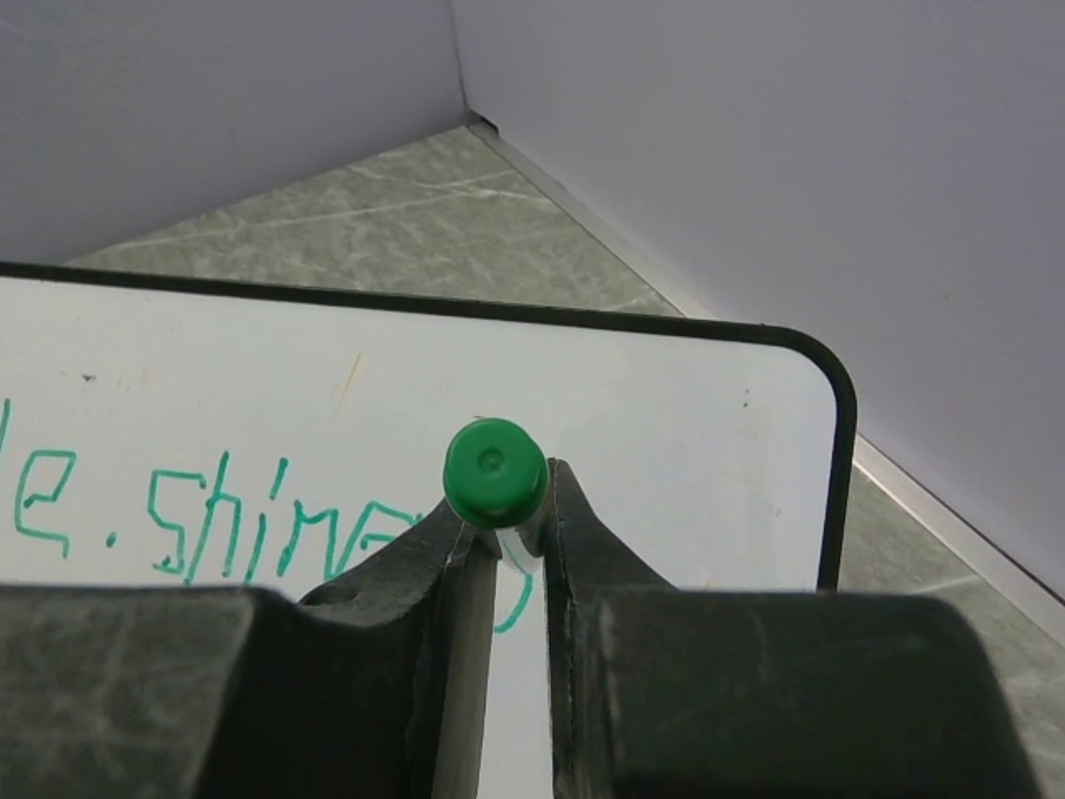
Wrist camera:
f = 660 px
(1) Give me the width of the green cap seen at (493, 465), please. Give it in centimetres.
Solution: 1.5
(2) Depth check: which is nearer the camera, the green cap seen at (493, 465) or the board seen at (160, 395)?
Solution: green cap
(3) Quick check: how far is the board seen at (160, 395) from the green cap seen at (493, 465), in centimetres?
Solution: 19.3
